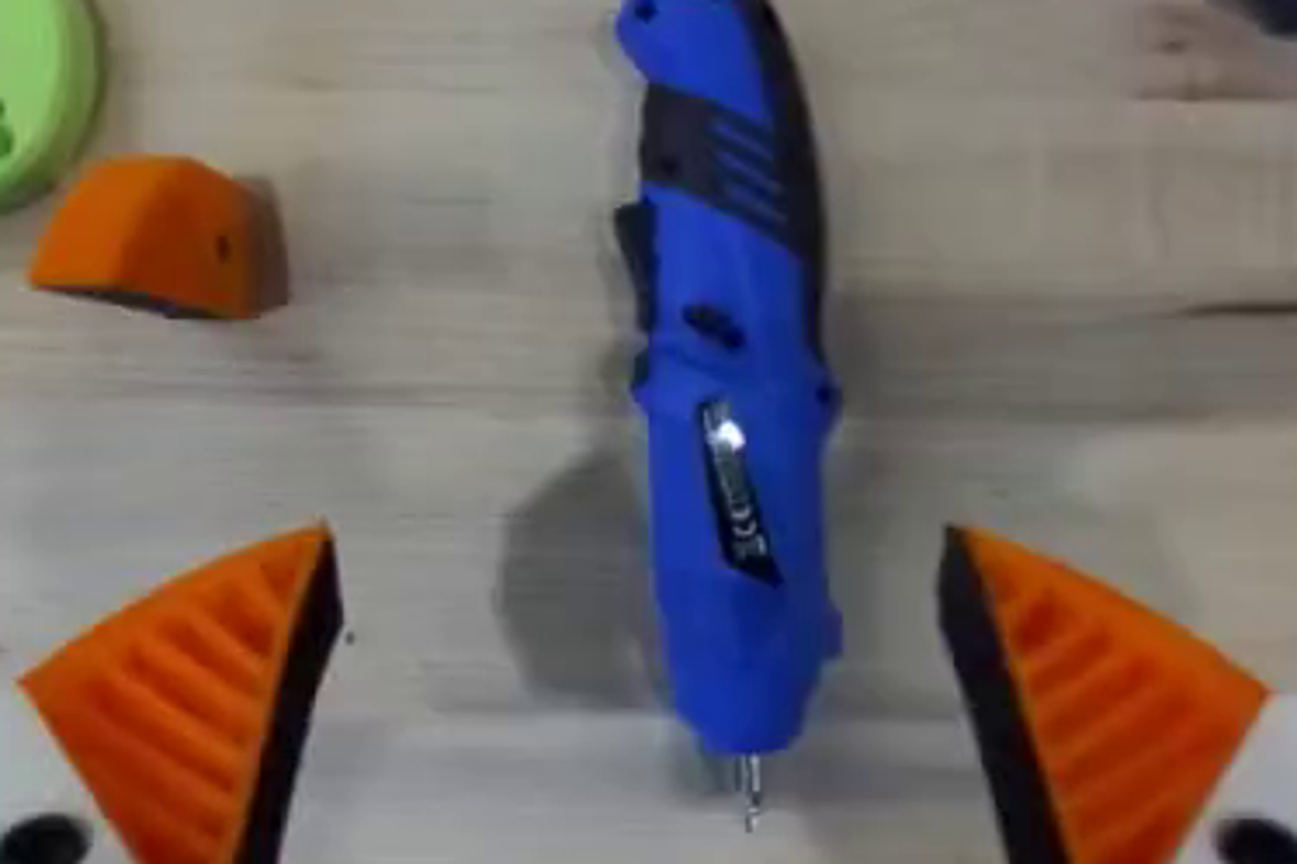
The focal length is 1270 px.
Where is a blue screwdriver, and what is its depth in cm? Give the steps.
Pixel: (726, 234)
Edge pixels: (647, 413), (837, 398)
Size in pixels = sqrt((837 - 647)^2 + (413 - 398)^2) = 191 px
Real size ≈ 5.1 cm
Distance = focal length * real size / size in pixels = 1270 * 5.1 / 191 = 33.9 cm
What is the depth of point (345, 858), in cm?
38.2
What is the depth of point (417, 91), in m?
0.364
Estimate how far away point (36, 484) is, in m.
0.378
